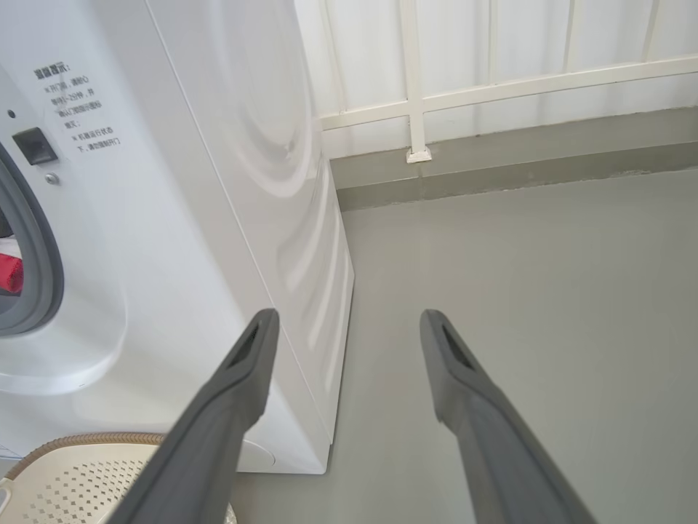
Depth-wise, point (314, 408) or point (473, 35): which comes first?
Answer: point (314, 408)
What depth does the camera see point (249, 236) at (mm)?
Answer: 300 millimeters
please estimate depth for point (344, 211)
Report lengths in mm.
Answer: 1034 millimeters
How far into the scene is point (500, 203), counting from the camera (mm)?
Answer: 917 millimeters
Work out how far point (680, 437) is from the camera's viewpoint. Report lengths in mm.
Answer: 417 millimeters
